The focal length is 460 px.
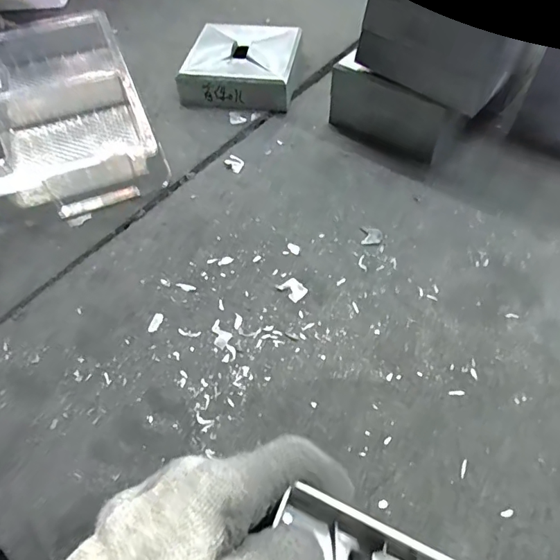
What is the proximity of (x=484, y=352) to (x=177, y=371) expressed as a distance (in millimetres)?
236

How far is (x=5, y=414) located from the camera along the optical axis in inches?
13.33

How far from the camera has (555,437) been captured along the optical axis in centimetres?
31.5

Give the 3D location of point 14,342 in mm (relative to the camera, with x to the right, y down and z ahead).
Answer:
(-214, 50, 374)

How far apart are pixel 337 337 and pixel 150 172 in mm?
257

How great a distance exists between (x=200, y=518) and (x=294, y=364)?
16.3 cm

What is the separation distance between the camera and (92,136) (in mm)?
546

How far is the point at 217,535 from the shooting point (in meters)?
0.204

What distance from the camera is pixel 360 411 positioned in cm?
33.1

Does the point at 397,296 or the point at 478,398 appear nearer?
the point at 478,398

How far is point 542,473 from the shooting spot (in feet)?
0.989

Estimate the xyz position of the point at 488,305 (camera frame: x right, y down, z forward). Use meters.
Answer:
(0.171, 0.021, 0.380)

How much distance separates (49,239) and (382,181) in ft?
1.081

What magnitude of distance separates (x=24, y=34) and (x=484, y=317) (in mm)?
635

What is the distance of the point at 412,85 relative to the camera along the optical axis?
0.445 meters

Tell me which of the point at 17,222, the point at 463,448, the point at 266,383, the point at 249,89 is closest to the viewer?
the point at 463,448

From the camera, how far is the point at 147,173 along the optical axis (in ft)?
1.545

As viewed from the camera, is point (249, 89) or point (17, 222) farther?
point (249, 89)

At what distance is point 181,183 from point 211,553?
36.1 cm

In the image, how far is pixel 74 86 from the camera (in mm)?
511

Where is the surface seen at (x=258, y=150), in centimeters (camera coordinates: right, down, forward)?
(-2.4, -14.1, 50.7)

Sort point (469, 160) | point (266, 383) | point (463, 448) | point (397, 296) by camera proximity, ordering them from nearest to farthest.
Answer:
point (463, 448) → point (266, 383) → point (397, 296) → point (469, 160)

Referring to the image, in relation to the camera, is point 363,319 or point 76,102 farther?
point 76,102
